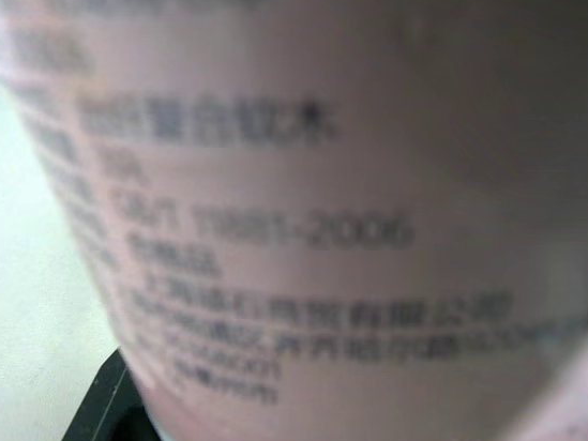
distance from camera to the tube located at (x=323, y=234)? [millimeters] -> About 54 millimeters from the camera.
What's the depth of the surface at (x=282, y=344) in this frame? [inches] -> About 2.4 inches from the camera.
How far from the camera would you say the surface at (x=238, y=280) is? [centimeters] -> The surface at (x=238, y=280) sits about 6.1 centimeters away.
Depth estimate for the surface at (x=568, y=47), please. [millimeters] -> It's about 43 millimeters away.
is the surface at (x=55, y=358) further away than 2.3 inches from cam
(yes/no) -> yes
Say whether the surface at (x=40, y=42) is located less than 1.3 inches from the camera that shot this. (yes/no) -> no
